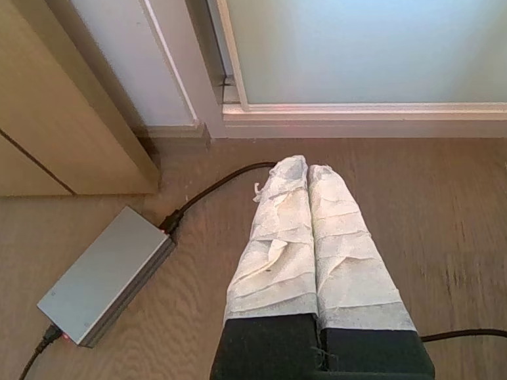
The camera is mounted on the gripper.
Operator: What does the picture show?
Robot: A gripper with two fingers wrapped in whitish tape points down at a wooden floor, with a grey box connected to black cables on the left and a frosted panel door ahead.
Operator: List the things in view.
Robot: Gripper fingers, grey box, black cables, wooden cabinet, frosted door, floor
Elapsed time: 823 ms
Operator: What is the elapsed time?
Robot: 823 ms
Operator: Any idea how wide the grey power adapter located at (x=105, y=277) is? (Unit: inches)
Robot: Roughly 4.2 in
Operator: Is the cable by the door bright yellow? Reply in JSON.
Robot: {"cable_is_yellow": false, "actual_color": "black"}
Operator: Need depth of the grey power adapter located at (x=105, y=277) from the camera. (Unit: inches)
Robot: Roughly 26.0 in
